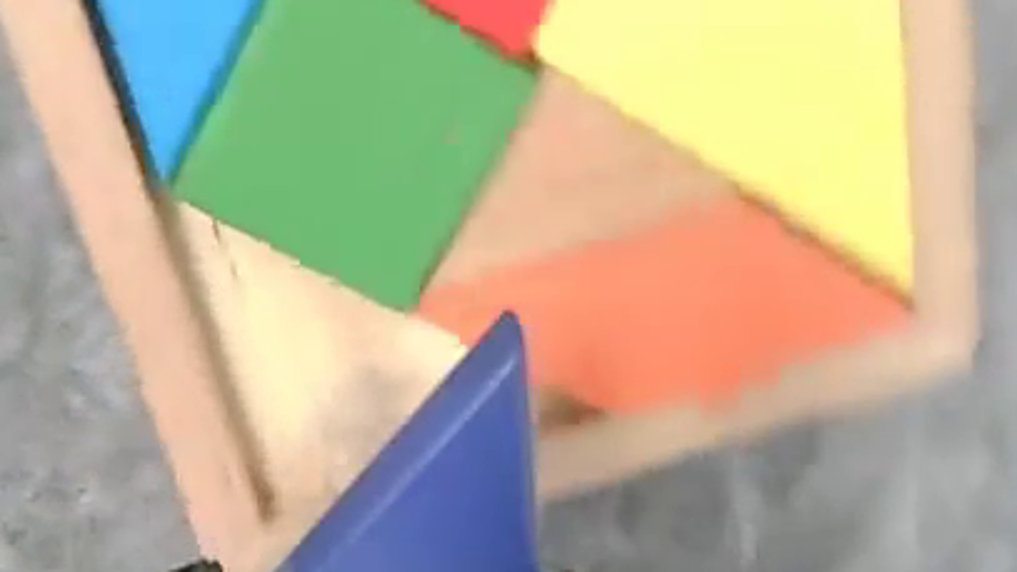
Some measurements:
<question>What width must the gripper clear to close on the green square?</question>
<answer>around 3.6 centimeters</answer>
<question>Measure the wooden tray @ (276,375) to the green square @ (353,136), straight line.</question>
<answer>around 3.6 centimeters</answer>
